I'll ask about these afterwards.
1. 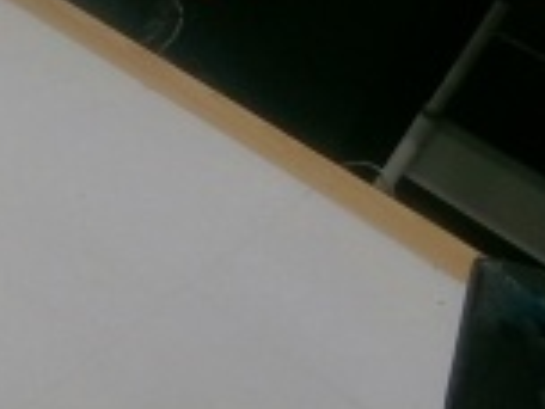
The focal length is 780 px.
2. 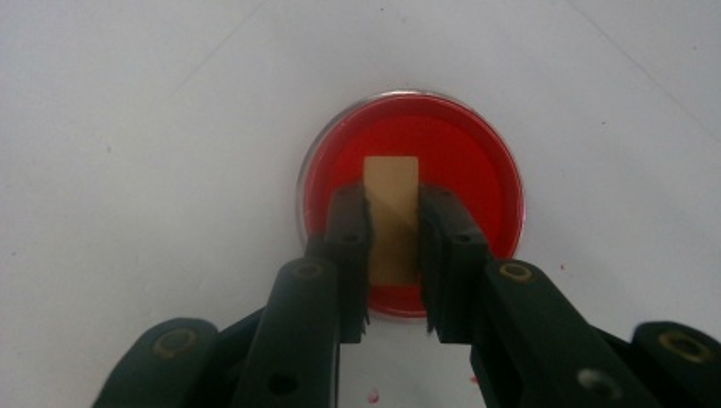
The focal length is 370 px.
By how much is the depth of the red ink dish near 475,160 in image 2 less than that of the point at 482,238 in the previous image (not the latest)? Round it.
172 cm
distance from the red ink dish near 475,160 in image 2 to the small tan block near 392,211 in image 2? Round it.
5 cm
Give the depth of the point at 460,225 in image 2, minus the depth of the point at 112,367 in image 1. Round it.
-19 cm
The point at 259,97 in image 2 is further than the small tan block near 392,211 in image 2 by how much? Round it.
4 cm
